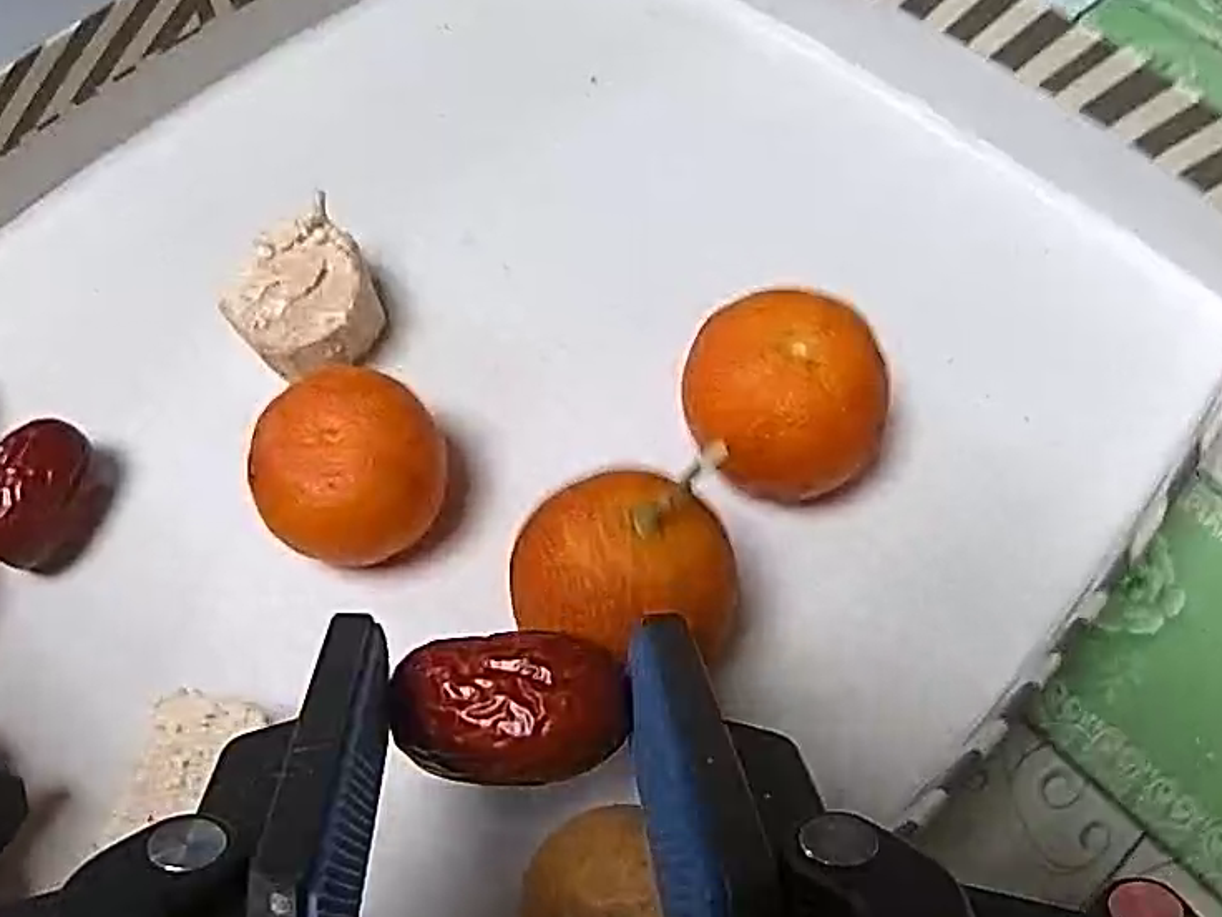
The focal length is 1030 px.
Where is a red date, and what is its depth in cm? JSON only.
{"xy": [512, 708], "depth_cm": 10.8}
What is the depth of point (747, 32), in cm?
23.0
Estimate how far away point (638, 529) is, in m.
0.129
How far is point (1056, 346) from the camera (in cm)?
16.7
